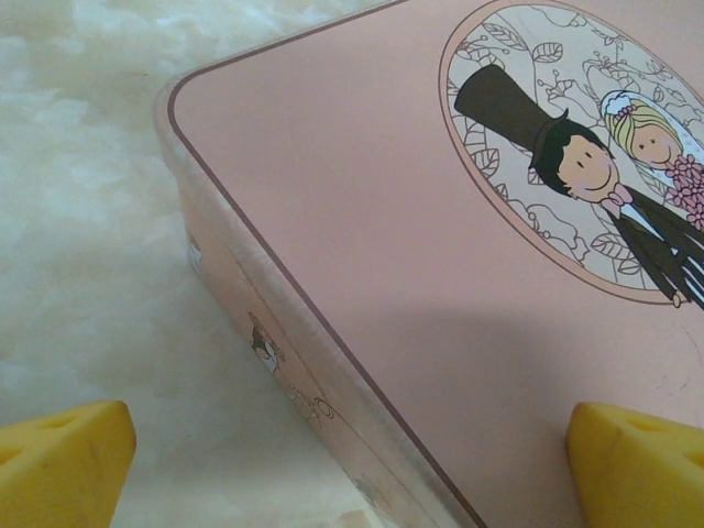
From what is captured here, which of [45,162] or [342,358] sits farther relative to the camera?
[45,162]

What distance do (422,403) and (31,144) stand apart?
19.0 cm

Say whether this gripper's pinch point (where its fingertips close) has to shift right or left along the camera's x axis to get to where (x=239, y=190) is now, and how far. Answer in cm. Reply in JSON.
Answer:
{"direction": "left", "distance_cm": 2.5}

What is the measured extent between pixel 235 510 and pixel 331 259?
104 mm

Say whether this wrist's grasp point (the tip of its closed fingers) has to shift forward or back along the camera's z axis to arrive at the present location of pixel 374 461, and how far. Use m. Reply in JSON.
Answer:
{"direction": "forward", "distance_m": 0.021}

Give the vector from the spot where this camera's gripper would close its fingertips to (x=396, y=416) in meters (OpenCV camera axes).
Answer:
(0.010, -0.004, -0.006)

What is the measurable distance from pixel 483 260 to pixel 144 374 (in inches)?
4.92

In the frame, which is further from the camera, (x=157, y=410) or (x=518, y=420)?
(x=157, y=410)

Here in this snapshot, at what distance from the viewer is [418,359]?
0.094 meters

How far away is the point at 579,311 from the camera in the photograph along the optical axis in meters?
0.109

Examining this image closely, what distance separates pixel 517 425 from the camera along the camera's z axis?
9.4 centimetres

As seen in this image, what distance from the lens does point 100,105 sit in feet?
0.638

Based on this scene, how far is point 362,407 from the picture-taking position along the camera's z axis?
0.297 ft

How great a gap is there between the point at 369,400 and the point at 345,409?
1.8 cm

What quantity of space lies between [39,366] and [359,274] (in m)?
0.126

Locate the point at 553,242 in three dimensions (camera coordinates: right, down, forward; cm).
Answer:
(5.6, -0.7, 11.6)

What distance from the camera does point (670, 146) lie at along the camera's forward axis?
0.145m

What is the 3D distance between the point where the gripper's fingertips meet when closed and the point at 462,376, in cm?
2.7

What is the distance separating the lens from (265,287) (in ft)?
0.308

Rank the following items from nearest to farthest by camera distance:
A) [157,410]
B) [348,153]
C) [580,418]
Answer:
[580,418] < [348,153] < [157,410]

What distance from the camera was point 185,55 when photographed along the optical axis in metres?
0.217

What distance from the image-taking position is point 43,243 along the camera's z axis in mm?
165

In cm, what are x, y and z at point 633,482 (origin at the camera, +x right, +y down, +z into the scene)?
(5.0, 3.7, 7.4)

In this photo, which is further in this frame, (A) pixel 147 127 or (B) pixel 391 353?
(A) pixel 147 127

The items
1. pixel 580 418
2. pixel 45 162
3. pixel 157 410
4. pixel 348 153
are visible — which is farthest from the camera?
pixel 45 162

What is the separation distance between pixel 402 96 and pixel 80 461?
116mm

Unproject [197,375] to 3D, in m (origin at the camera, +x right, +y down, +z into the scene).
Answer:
(-0.055, 0.040, 0.161)
